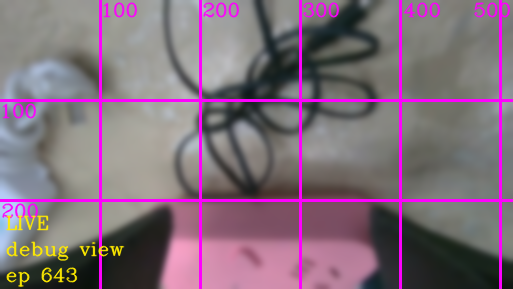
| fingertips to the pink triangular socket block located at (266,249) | 2.4 cm |
